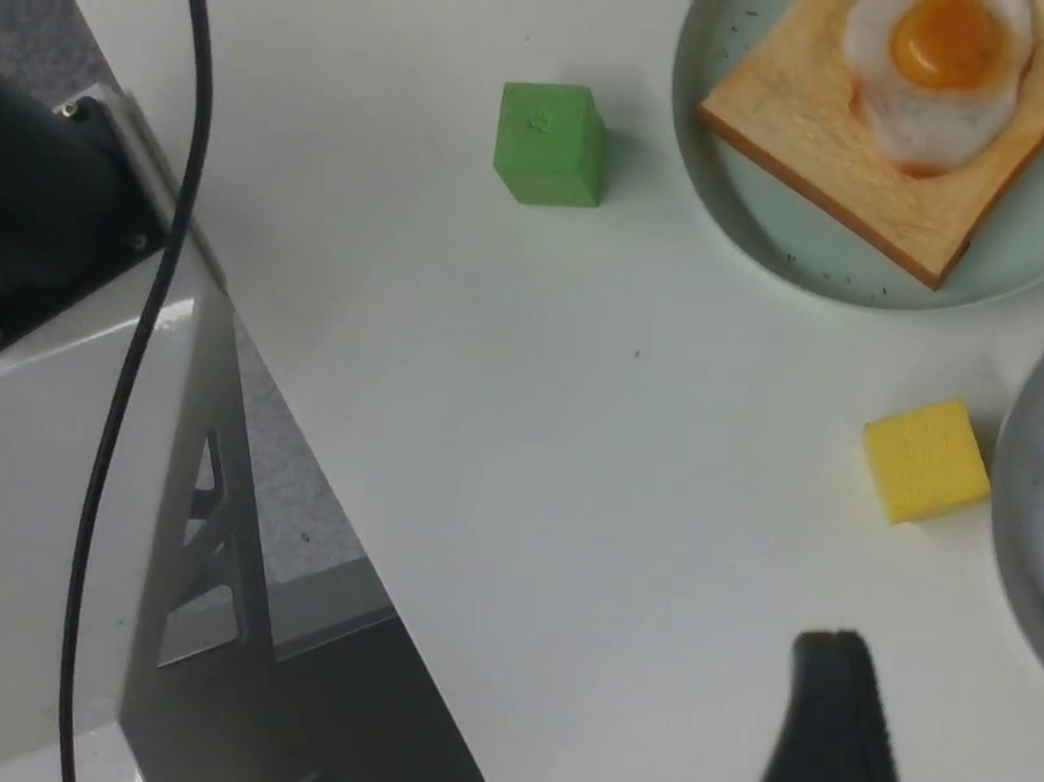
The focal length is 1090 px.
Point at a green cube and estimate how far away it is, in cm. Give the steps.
Pixel: (547, 160)
Opposite edges: (546, 204), (552, 84)
Size in pixels = √((552 - 546)² + (204 - 84)²) = 120 px
Actual size ≈ 4.6 cm
Distance = focal length × actual size / size in pixels = 1090 × 4.6 / 120 = 41.8 cm
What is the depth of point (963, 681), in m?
0.391
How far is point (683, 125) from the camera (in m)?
0.428
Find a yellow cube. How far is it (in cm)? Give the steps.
Pixel: (921, 441)
Opposite edges: (873, 478), (977, 446)
Size in pixels = √((977 - 873)² + (478 - 446)²) = 109 px
Actual size ≈ 3.7 cm
Distance = focal length × actual size / size in pixels = 1090 × 3.7 / 109 = 37.0 cm
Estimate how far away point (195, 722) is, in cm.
59.8
